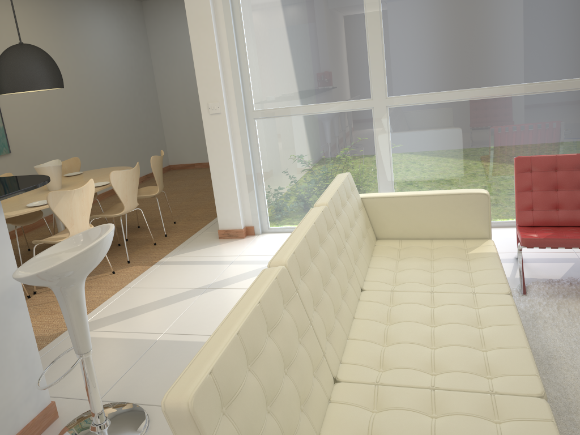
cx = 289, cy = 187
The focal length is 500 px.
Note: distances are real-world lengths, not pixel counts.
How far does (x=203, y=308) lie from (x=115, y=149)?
17.6 ft

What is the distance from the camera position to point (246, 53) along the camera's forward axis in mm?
4828

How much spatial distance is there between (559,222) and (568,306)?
0.67 metres

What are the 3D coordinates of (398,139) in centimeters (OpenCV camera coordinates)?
(101, -45, 466)

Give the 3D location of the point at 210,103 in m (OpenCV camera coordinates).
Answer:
(-0.78, -0.82, 4.88)

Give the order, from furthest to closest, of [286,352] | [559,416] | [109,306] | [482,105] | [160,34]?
1. [160,34]
2. [482,105]
3. [109,306]
4. [559,416]
5. [286,352]

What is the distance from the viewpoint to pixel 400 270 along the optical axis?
286cm

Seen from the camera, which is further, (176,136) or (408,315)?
(176,136)

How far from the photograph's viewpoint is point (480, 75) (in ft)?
14.2

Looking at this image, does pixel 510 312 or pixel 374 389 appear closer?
pixel 374 389

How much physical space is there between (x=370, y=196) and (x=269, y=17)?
228cm

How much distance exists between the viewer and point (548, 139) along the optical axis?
432cm

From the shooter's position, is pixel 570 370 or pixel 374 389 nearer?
pixel 374 389

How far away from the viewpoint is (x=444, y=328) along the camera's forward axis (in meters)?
2.18

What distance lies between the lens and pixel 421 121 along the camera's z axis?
4.56m

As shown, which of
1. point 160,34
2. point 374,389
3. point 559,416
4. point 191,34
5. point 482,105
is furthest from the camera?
point 160,34

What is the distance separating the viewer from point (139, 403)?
263cm

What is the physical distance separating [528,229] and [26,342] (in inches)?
126

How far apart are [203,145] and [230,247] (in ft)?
16.6

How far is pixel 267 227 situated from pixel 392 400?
353 centimetres

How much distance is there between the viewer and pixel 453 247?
10.1 feet

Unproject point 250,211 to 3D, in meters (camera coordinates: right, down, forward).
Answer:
(-0.41, 0.24, 5.17)

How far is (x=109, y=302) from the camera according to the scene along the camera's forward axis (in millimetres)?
3955
